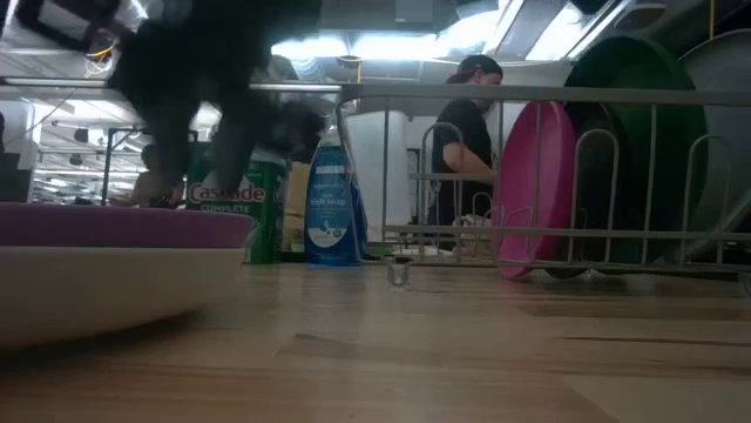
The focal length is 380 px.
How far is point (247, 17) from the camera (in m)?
0.227
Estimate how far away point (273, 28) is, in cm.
23.5
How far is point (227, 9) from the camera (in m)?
0.223
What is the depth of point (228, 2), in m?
0.217
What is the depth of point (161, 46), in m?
0.202
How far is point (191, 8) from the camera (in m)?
0.225
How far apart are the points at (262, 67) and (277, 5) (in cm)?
5.6
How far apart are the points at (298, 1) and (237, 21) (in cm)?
3.9
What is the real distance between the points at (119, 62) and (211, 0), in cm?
6.4
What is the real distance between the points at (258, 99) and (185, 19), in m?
0.058
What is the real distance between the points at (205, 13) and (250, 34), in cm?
2.7
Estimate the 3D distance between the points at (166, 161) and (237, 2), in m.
0.098
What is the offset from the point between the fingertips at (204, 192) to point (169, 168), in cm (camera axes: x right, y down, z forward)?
-1.5, -1.2, -0.9
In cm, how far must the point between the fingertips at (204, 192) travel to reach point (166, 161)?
2.5
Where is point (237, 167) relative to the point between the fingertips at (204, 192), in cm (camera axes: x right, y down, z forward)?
1.3, -1.6, 1.5
